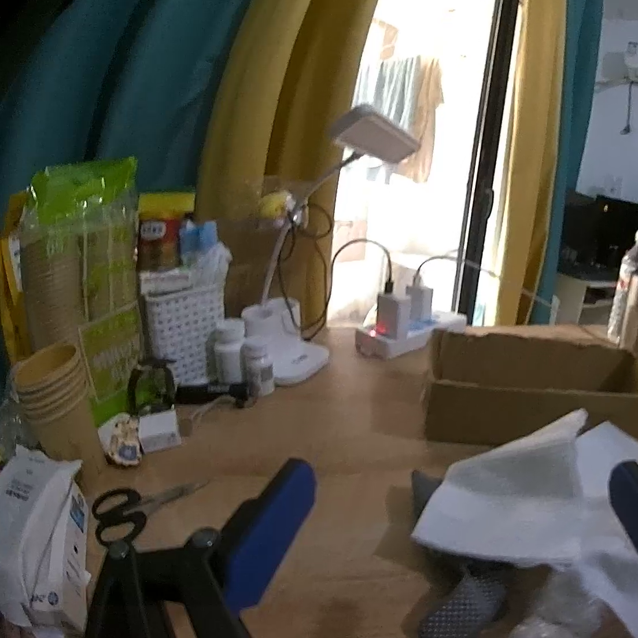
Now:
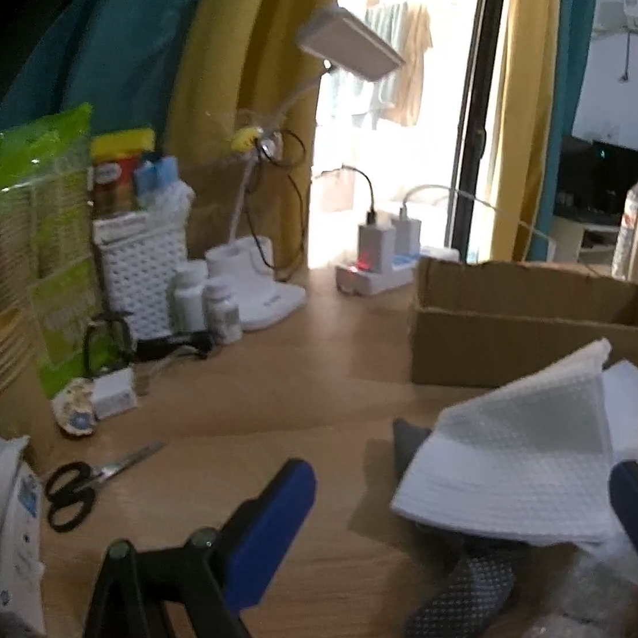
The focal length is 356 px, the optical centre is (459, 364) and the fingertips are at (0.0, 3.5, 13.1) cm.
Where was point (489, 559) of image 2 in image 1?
[486, 577]
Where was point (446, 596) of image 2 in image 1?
[451, 603]
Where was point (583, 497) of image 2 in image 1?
[558, 530]
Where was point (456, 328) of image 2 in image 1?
[463, 397]
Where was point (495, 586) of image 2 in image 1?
[491, 597]
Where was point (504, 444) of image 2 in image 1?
[499, 490]
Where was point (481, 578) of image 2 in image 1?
[480, 591]
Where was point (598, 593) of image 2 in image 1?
[568, 602]
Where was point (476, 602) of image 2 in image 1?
[475, 608]
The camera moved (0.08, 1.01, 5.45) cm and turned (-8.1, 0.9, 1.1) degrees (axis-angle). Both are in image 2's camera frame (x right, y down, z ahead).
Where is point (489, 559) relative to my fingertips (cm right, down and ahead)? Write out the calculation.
Match in image 1: (486, 577)
Lens distortion: too large to triangulate
Estimated depth ≈ 14.4 cm
Right of the camera ≈ 1.3 cm
Down from the camera ≈ 8.8 cm
From the fingertips = (right, down, depth) − fingertips = (1.3, 8.8, 14.4) − (0.0, 3.5, 13.1) = (1.3, 5.3, 1.3) cm
Would closing now pinch that exact spot? no
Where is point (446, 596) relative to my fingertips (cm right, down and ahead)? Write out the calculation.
Match in image 1: (451, 603)
Lens distortion: too large to triangulate
Estimated depth ≈ 12.2 cm
Right of the camera ≈ -0.5 cm
Down from the camera ≈ 9.4 cm
From the fingertips = (right, down, depth) − fingertips = (-0.5, 9.4, 12.2) − (0.0, 3.5, 13.1) = (-0.5, 5.9, -0.9) cm
Would closing now pinch that exact spot? no
